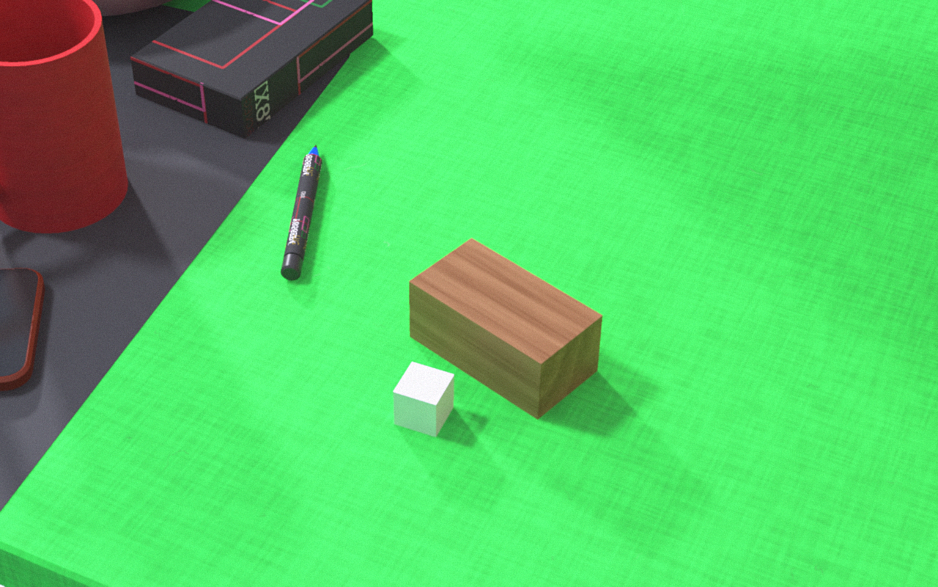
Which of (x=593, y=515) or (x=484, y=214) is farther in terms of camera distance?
(x=484, y=214)

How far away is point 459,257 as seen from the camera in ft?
2.30

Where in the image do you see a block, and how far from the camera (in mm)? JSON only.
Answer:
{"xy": [505, 326], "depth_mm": 668}

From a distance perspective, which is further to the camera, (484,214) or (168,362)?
(484,214)

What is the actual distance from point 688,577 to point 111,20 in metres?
0.49

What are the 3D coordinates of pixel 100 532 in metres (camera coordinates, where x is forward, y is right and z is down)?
(0.624, -0.144, 0.094)

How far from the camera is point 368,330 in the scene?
28.07 inches

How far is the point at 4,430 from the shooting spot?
2.178 ft

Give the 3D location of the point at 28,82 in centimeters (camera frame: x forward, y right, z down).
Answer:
(70.3, -19.5, -9.3)

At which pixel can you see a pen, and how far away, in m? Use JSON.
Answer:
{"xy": [301, 216], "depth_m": 0.758}

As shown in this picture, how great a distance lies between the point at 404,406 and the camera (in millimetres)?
660

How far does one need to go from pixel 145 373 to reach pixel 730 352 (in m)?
0.26

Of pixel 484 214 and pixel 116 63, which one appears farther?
pixel 116 63

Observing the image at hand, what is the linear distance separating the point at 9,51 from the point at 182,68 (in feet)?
0.31

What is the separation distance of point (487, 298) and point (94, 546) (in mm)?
192

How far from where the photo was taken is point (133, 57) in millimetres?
829

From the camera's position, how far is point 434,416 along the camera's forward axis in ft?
2.16

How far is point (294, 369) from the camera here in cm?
69.4

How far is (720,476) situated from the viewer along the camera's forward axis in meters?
0.65
